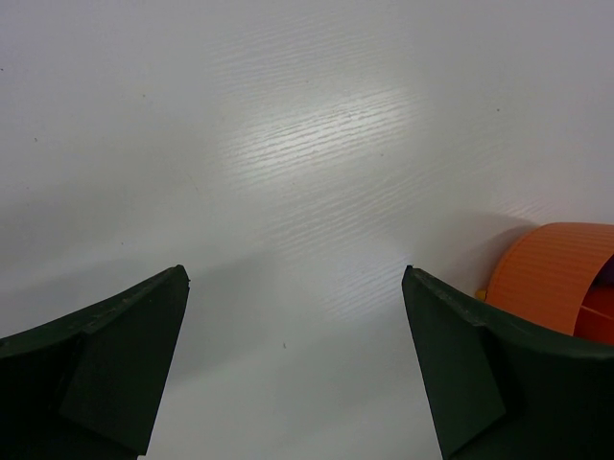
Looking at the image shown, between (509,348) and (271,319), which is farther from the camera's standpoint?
(271,319)

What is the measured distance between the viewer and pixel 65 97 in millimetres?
218

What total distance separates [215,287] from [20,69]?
6.67 inches

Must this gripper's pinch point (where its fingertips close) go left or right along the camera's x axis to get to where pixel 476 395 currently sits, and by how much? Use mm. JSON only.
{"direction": "right", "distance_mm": 45}

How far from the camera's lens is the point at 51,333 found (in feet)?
0.275

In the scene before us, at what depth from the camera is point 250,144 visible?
0.835 feet

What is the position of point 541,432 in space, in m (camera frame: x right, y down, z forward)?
(0.041, 0.036, 0.066)

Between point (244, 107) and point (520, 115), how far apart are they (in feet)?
0.785

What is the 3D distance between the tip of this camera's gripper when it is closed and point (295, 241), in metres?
0.124

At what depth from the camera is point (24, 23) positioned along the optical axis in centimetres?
20.8

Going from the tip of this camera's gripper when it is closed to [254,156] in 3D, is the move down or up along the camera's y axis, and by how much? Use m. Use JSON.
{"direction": "up", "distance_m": 0.069}

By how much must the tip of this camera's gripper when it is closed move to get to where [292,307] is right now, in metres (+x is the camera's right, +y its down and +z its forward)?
(-0.007, 0.038, 0.128)

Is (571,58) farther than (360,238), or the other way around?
(571,58)

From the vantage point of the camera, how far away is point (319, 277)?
0.282m

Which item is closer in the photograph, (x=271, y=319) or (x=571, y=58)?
(x=271, y=319)

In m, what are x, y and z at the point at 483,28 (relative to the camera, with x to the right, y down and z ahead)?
(0.140, -0.164, 0.302)

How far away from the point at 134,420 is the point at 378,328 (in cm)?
22.5

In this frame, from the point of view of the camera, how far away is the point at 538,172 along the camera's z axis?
33.8 centimetres

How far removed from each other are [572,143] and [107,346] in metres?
0.404

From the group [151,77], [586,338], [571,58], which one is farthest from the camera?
[571,58]

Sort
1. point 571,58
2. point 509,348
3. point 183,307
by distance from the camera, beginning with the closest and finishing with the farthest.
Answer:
1. point 509,348
2. point 183,307
3. point 571,58

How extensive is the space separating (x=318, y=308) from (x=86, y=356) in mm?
211

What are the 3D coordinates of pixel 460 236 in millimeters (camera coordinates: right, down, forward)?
(128, 5, 318)

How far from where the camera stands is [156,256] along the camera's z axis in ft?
0.800

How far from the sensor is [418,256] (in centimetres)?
30.7

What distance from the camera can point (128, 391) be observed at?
0.334 ft

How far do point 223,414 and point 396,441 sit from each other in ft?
0.508
